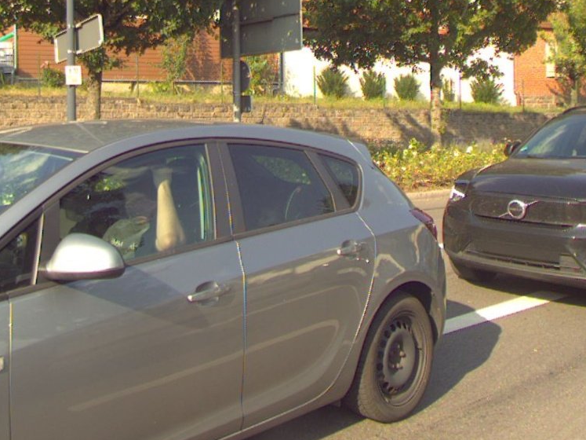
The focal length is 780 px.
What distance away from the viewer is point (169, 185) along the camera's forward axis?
3.15 m

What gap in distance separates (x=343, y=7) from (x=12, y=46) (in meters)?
12.4

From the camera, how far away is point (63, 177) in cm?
269

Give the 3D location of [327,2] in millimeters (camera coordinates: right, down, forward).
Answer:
(837, -4996, 18532)

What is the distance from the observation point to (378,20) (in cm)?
2073

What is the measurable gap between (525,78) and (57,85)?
828 inches

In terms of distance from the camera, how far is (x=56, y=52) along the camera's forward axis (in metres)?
10.9

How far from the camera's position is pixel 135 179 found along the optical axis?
3304 mm

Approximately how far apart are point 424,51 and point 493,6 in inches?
81.7

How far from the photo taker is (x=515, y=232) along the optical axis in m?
6.67

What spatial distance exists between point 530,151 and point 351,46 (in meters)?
12.1

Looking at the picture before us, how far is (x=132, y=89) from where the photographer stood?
87.7 ft

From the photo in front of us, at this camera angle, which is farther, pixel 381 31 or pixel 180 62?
pixel 180 62

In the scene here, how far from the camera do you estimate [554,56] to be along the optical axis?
34.2 m

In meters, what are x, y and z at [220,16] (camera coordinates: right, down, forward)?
(-1.40, -3.83, 15.01)

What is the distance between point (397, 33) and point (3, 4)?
9287 millimetres

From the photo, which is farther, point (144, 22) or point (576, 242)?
point (144, 22)

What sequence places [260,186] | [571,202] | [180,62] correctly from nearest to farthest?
[260,186], [571,202], [180,62]

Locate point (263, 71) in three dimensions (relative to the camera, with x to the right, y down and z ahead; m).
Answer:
(-1.08, -5.30, 28.86)

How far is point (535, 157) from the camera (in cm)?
731

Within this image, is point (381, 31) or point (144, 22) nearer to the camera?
point (144, 22)

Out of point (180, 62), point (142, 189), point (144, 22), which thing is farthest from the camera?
point (180, 62)

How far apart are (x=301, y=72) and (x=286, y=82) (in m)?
0.74
